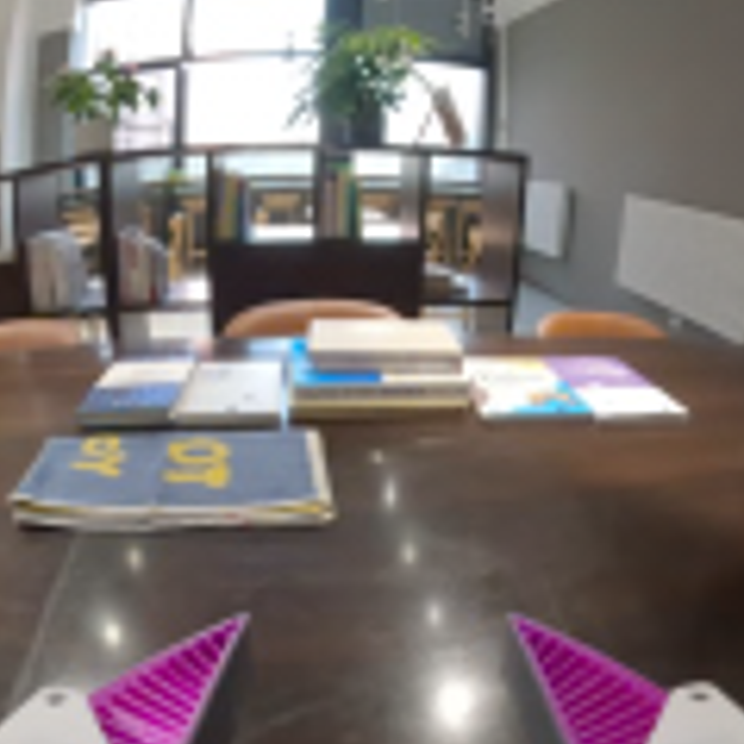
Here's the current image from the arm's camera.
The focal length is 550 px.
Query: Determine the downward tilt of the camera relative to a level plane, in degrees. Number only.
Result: 21
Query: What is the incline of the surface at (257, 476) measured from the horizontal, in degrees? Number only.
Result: 1
